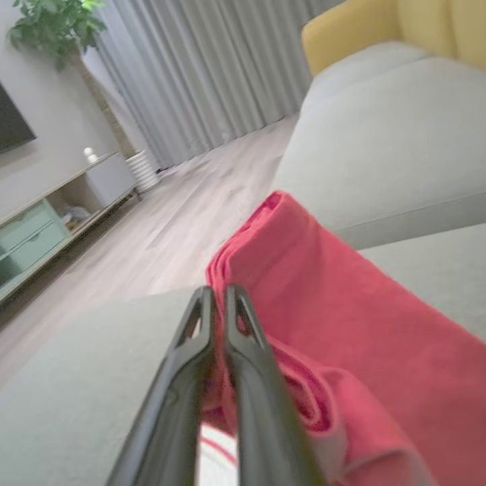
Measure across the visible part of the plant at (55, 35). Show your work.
Real size ~ 68.2 cm
Opposite edges: (9, 35), (95, 35)
Apparent size = 95 - 9 = 86 px
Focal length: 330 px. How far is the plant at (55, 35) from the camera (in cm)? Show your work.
Distance from the camera = focal length * real size / apparent size = 330 * 68.2 / 86 = 261.7 cm
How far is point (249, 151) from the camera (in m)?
2.847
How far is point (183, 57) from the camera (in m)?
3.343
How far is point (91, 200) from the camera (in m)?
2.766
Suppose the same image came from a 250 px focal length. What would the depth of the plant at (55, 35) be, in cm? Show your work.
Distance from the camera = focal length * real size / apparent size = 250 * 68.2 / 86 = 198.3 cm
